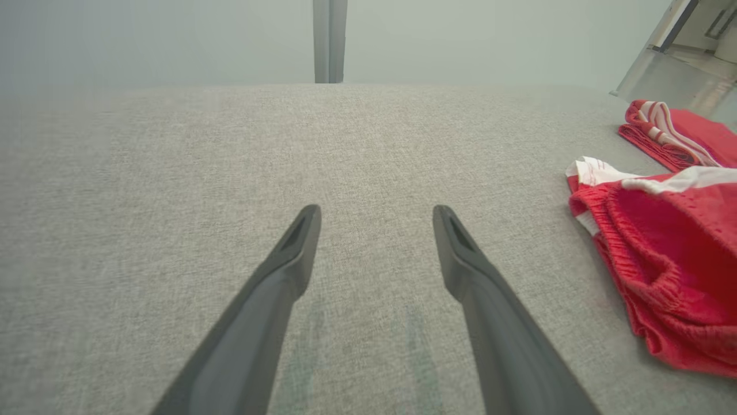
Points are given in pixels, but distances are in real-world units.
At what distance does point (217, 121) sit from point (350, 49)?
1.589 feet

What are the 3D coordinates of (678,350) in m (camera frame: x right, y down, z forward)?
(0.160, 0.080, 0.134)

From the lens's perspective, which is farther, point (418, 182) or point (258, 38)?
point (258, 38)

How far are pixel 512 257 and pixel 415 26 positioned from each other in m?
0.635

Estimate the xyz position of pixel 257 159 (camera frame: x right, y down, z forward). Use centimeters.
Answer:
(-8.5, -2.9, 21.1)

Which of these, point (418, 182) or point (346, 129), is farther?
point (346, 129)

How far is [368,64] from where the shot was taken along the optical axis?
67.5 cm

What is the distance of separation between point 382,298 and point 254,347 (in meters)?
0.091

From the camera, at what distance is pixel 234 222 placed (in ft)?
0.547

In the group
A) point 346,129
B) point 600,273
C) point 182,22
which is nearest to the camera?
point 600,273

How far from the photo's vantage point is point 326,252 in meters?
0.160

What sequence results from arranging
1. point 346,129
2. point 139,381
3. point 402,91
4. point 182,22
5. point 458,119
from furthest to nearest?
point 182,22
point 402,91
point 458,119
point 346,129
point 139,381

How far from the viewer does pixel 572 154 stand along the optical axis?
0.895ft

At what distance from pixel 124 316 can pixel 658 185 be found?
0.977ft

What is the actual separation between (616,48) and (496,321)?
1.169 metres

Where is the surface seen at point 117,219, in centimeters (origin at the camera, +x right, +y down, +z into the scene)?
(-14.9, 1.4, 15.9)

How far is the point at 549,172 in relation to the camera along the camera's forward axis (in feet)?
0.796

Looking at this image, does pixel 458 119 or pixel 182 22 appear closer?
pixel 458 119

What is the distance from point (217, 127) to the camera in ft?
0.790

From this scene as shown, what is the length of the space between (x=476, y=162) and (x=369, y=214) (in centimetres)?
11.5

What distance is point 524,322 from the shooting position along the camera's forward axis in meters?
0.062

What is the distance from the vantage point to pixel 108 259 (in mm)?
141

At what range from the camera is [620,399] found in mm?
128
